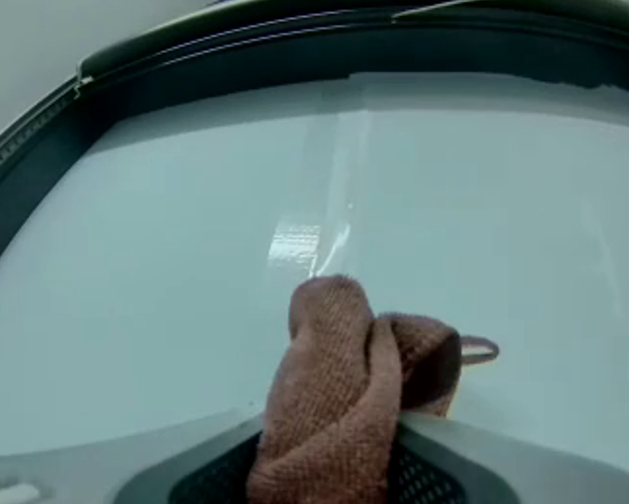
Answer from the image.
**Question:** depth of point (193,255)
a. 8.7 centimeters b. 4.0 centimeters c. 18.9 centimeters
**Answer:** c. 18.9 centimeters

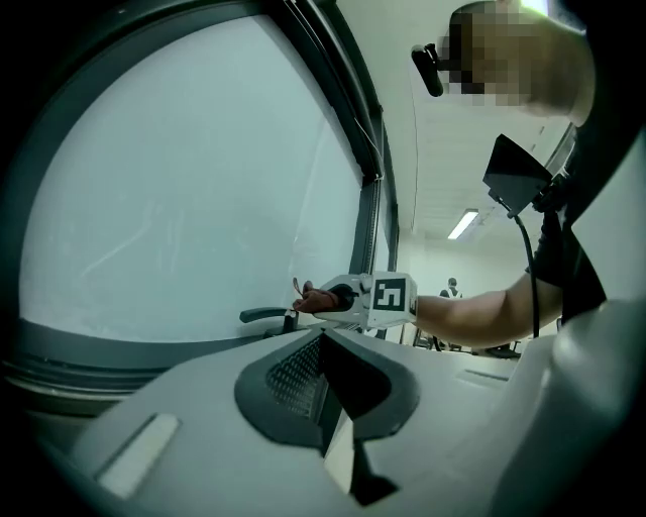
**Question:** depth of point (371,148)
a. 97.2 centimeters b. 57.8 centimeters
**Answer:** b. 57.8 centimeters

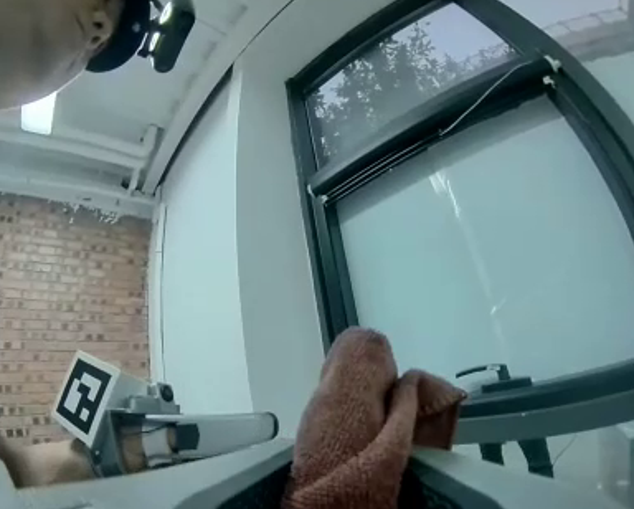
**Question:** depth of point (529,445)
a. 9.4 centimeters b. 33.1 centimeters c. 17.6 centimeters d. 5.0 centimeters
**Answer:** b. 33.1 centimeters

